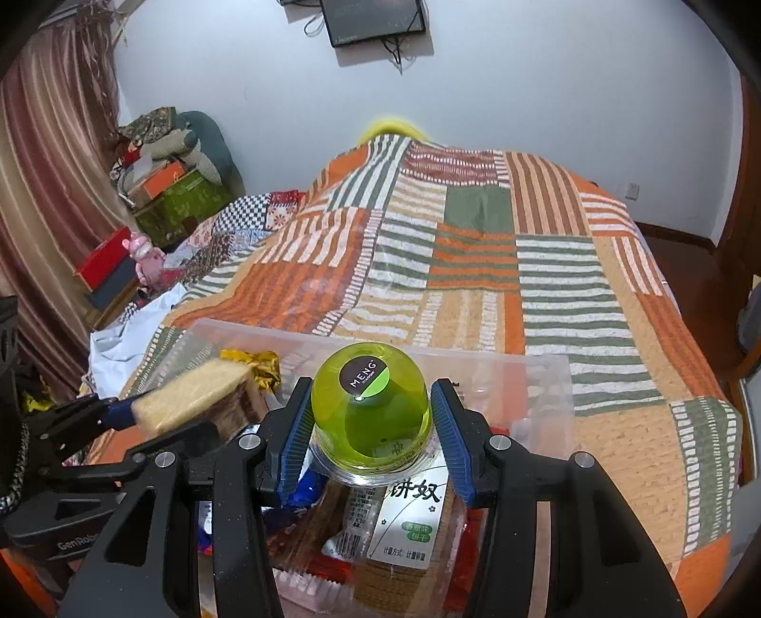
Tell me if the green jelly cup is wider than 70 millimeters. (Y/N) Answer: N
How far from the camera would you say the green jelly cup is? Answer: 89 millimeters
